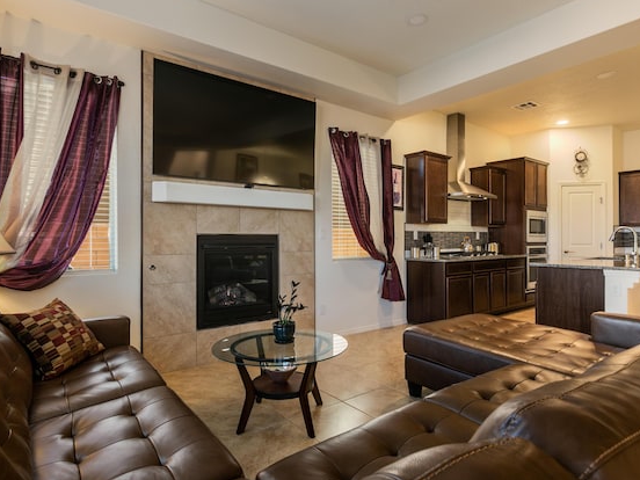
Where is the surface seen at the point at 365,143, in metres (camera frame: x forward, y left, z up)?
(4.97, -0.59, 1.25)

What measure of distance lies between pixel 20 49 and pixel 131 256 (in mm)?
1749

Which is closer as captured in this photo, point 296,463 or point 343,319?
point 296,463

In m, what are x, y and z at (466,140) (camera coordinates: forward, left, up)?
(6.52, -2.48, 1.68)

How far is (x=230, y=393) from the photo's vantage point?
299 cm

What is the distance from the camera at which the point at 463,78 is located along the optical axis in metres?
4.03

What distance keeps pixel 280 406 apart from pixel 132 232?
1935mm

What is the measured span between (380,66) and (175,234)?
2.95 metres

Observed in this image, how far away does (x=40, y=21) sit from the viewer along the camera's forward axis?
2.95 meters

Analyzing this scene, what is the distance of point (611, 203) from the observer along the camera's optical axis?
6.65m

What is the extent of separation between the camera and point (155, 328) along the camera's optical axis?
3.45 meters

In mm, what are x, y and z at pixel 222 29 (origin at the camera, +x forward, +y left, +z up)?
(3377, 858, 1842)

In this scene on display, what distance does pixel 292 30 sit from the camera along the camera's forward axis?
3.68m

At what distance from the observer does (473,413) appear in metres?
1.61

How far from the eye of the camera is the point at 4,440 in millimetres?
1125

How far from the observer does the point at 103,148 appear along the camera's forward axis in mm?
3197

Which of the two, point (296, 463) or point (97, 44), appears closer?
point (296, 463)

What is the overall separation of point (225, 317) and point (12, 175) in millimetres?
2083

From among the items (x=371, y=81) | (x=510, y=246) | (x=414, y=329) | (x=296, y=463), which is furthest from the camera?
(x=510, y=246)

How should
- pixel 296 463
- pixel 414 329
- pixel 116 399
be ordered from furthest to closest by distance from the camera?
pixel 414 329 > pixel 116 399 > pixel 296 463

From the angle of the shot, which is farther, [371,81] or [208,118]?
[371,81]

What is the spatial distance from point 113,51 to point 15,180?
1321 millimetres

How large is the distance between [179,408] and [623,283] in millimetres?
3971
